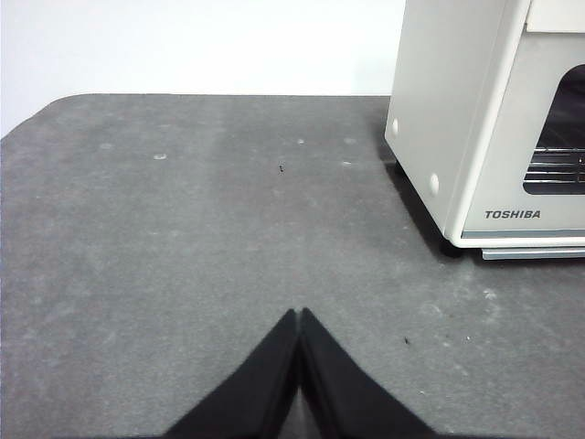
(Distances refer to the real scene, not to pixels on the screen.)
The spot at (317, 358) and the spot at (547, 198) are 27.3 centimeters apart.
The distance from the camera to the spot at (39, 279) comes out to 30.8 centimeters.
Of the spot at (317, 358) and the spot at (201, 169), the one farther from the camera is the spot at (201, 169).
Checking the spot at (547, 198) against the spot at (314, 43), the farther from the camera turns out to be the spot at (314, 43).
